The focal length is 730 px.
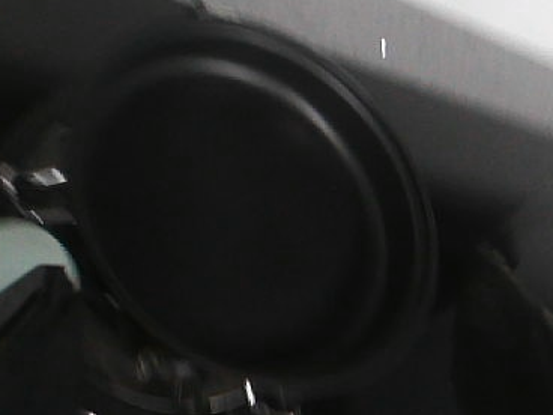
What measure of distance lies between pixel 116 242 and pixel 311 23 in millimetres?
284

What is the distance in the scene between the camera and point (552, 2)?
0.611 metres

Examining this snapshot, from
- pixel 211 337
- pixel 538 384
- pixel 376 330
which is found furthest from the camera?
pixel 376 330

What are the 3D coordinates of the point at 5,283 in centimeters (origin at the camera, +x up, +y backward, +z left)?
(-2.3, -23.5, 8.5)

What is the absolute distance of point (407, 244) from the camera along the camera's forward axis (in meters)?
0.327

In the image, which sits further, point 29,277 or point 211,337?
point 211,337

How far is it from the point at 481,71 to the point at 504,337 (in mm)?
544

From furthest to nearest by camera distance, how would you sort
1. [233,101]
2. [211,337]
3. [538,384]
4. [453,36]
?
1. [453,36]
2. [233,101]
3. [211,337]
4. [538,384]

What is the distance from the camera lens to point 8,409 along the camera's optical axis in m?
0.090

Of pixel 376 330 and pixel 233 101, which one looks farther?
pixel 233 101

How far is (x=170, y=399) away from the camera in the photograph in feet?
1.015

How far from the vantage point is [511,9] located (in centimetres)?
61.6

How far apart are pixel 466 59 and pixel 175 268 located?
15.81 inches

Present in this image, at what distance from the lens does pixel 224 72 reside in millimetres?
327

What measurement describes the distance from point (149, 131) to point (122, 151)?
0.056 feet

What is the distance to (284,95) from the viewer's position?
0.342 metres

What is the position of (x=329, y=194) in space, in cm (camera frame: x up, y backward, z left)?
(0.6, -33.7, -2.4)

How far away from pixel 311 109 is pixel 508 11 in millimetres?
348

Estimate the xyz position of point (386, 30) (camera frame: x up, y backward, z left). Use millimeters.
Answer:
(136, -558, -85)

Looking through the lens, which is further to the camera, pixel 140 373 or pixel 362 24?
pixel 362 24

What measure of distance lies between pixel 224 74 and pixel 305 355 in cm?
12.7

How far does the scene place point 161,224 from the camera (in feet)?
0.955

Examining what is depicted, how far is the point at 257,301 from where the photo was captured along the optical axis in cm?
29.8
